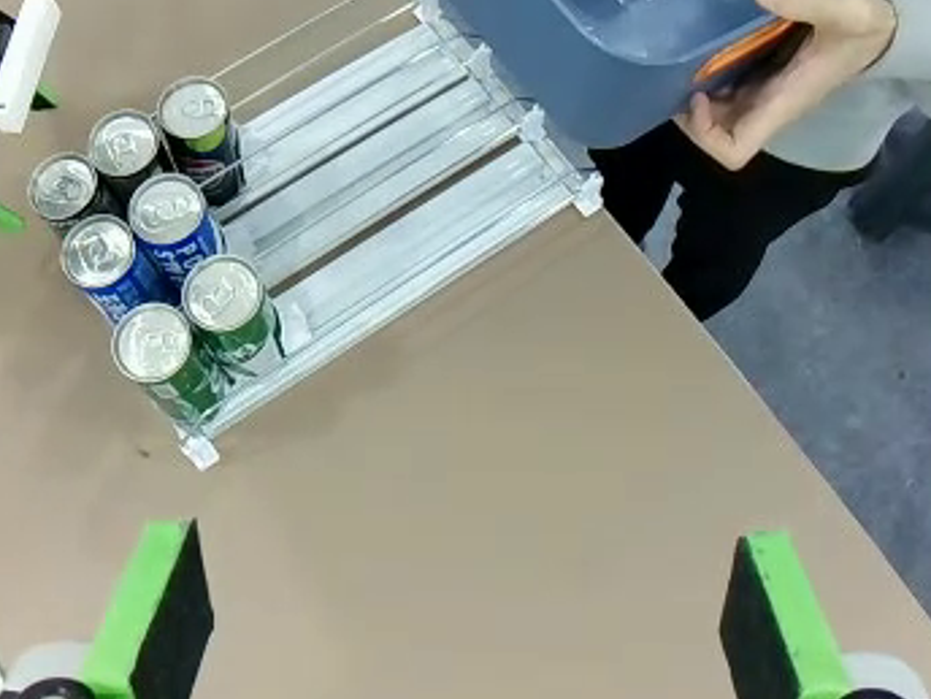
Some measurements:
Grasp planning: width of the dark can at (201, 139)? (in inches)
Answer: 2.1 inches
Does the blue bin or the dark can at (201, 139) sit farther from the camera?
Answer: the dark can
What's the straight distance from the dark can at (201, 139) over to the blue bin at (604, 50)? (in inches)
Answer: 12.6 inches
